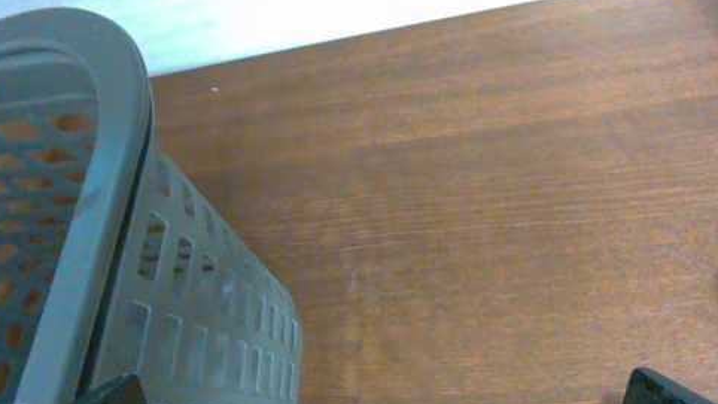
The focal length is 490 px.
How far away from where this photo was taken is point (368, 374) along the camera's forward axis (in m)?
0.389

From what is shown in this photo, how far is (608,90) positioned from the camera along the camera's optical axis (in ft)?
1.437

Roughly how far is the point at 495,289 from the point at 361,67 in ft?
0.934

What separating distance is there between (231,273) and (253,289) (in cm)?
3.6

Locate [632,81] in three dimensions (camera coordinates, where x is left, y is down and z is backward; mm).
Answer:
(-252, -111, -435)

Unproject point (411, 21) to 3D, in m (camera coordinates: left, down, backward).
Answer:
(-0.060, -0.199, -0.544)

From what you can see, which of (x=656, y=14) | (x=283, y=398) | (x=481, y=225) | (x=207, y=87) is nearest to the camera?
(x=283, y=398)

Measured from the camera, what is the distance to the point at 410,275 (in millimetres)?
416

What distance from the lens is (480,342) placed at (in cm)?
37.4

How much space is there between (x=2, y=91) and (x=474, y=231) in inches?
12.99

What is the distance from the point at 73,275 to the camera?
147 millimetres

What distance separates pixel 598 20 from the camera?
0.475m

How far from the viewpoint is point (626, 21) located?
464 millimetres

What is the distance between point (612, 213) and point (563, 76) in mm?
148

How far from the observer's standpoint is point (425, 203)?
0.443m

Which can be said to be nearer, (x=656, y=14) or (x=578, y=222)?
(x=578, y=222)

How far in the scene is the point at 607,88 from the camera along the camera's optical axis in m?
0.439

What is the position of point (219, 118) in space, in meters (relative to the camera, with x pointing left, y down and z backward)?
(0.157, -0.094, -0.566)

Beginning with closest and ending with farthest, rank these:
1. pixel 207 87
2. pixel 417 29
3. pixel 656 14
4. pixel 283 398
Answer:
pixel 283 398 < pixel 656 14 < pixel 417 29 < pixel 207 87

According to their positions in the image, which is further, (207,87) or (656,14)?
(207,87)

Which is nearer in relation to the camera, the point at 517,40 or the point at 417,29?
the point at 517,40

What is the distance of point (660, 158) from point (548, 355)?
0.194 metres

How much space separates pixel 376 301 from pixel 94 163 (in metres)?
0.287
